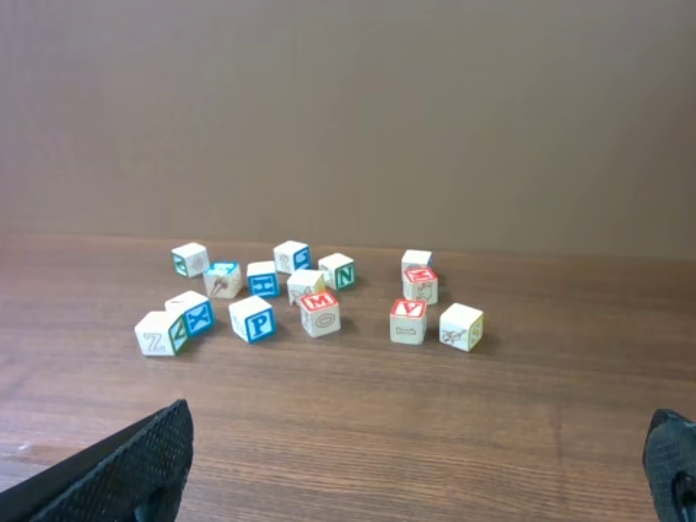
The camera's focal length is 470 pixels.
> Is the red-faced cube near x=318, y=305 leftward or rightward of the gripper? Reply in plain English.
Aligning the TCP with the red-faced cube near x=318, y=305 requires a shift to the left.
> So how far away from us is the red-faced cube near x=318, y=305 in this picture? Reply in plain English.
From where the picture was taken, the red-faced cube near x=318, y=305 is about 446 mm away.
